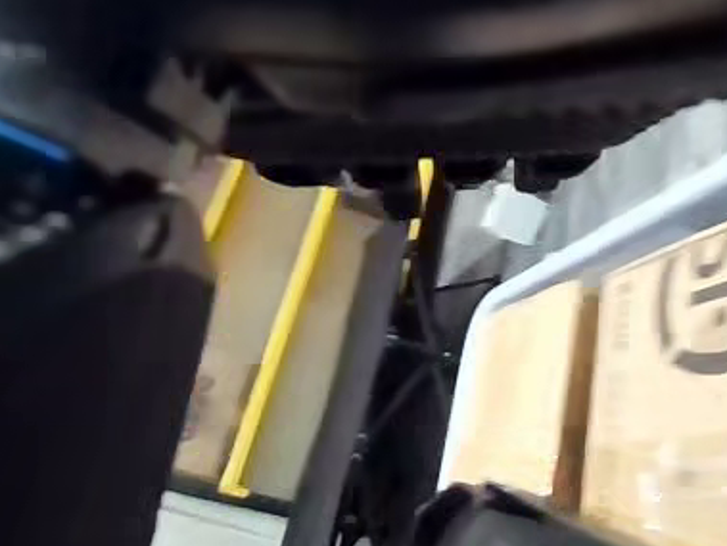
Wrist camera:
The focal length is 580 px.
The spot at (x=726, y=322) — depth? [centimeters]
27.0 centimeters
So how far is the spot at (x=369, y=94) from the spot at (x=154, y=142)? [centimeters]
2.4 centimeters
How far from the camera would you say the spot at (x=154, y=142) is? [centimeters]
6.3 centimeters
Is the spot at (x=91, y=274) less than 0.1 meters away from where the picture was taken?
yes
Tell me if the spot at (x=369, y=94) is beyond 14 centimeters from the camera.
no
